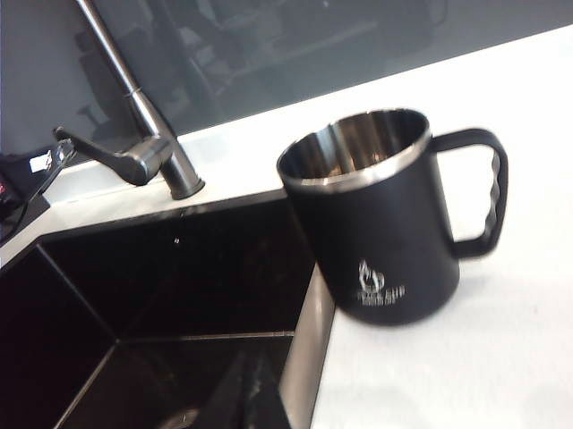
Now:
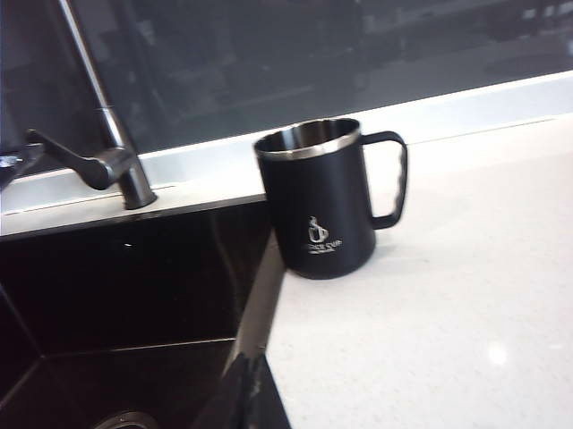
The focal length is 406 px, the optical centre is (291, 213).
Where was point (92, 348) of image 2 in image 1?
[160, 335]
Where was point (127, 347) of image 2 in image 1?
[192, 335]
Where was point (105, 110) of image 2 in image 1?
[134, 95]
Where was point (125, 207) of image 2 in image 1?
[173, 198]
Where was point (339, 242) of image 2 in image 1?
[401, 292]
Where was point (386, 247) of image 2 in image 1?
[476, 279]
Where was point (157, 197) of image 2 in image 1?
[204, 184]
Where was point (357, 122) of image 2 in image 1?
[425, 120]
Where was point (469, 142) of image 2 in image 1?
out of view
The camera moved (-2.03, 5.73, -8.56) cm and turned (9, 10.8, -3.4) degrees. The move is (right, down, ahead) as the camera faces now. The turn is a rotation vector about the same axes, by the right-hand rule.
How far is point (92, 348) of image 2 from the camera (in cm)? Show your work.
In image 1: (160, 335)
Lens distortion: small
Without the rotation = (160, 335) rotated by (-9, -10.8, 3.4) degrees = (46, 412)
Parallax in y = 412 - 348 = 64 px
Pixels from centre = 412 - 213 = 199 px
Depth = (focal length * move down - pixels from centre * move ahead) / parallax = (406 * 5.73 - 199 * (-8.56)) / 64 = (2326.38 - (-1703.44)) / 64 = 4029.82 / 64 = 63.0 cm
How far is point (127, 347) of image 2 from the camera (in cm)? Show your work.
In image 1: (192, 335)
Lens distortion: small
Without the rotation = (192, 335) rotated by (-9, -10.8, 3.4) degrees = (86, 411)
Parallax in y = 411 - 347 = 64 px
Pixels from centre = 411 - 213 = 198 px
Depth = (focal length * move down - pixels from centre * move ahead) / parallax = (406 * 5.73 - 198 * (-8.56)) / 64 = (2326.38 - (-1694.88)) / 64 = 4021.26 / 64 = 62.8 cm
